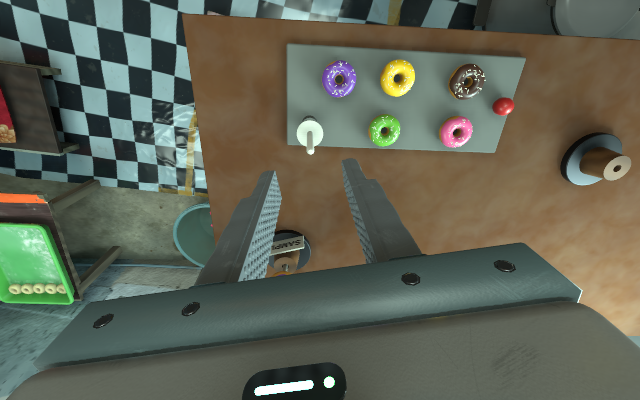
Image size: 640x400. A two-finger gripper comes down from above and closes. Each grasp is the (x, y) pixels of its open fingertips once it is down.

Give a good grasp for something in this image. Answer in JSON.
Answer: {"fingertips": [[390, 102], [400, 51]]}

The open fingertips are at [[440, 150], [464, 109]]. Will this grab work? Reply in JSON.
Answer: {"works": true}

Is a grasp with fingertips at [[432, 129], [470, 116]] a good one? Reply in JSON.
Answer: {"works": true}

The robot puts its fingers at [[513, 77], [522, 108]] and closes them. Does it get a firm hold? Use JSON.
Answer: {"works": false, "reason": "misses"}

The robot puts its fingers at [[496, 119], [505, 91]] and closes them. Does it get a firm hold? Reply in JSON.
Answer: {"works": true}

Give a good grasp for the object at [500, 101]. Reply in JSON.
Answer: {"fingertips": [[492, 120], [506, 89]]}

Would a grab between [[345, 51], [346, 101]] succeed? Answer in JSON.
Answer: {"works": true}

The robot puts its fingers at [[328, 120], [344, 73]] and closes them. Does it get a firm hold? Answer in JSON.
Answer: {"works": false, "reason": "finger_hits_object"}

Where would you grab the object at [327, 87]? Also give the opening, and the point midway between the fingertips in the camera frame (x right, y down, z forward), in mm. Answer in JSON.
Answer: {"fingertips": [[330, 102], [346, 52]], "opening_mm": 68, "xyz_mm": [25, -171, 386]}

